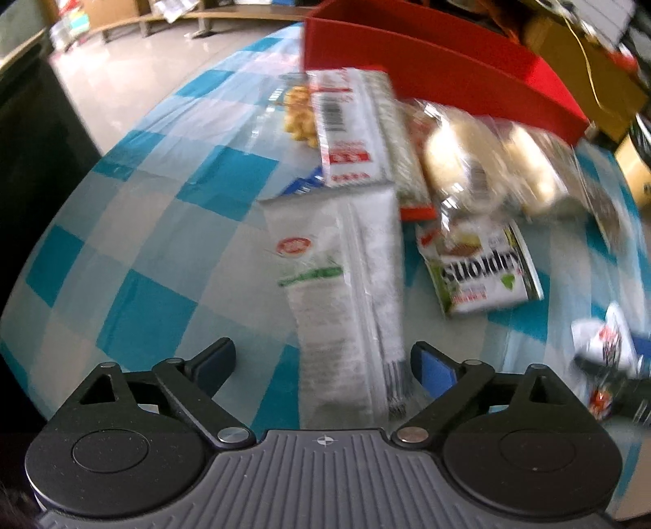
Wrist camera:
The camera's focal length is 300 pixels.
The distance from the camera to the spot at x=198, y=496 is 1.6 in.
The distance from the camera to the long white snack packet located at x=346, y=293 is 5.2 in.
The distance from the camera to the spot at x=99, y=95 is 26.9 in.
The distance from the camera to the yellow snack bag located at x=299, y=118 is 7.6 in.
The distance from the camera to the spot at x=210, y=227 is 7.0 in.
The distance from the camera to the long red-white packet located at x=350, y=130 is 6.6 in.
